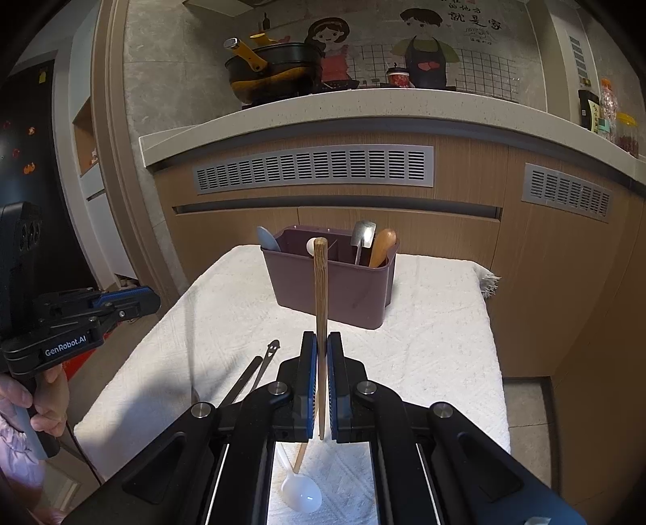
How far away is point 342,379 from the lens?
84mm

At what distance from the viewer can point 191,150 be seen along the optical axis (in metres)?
0.540

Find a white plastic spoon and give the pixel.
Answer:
(300, 494)

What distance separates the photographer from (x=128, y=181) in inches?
21.11

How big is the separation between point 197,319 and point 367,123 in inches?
18.53

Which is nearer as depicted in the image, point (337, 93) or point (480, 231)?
point (337, 93)

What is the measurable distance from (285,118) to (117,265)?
1.804m

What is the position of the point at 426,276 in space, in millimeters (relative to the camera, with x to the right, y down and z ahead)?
(195, 4, 435)

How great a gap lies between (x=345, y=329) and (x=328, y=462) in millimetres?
190

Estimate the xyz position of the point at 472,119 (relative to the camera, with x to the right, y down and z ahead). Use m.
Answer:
(0.257, -0.264, 0.305)

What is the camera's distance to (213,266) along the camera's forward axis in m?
0.534

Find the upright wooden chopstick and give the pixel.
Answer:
[320,291]

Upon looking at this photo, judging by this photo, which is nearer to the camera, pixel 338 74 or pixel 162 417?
pixel 162 417

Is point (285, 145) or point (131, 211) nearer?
point (285, 145)

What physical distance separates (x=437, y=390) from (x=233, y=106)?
1.252 m

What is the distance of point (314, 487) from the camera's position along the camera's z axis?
0.558 ft

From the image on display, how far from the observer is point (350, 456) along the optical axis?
0.641 ft

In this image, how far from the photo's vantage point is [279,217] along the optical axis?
1.885ft

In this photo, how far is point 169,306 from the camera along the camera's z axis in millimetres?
776

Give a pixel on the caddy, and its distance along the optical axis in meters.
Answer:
(347, 291), 0.322 meters
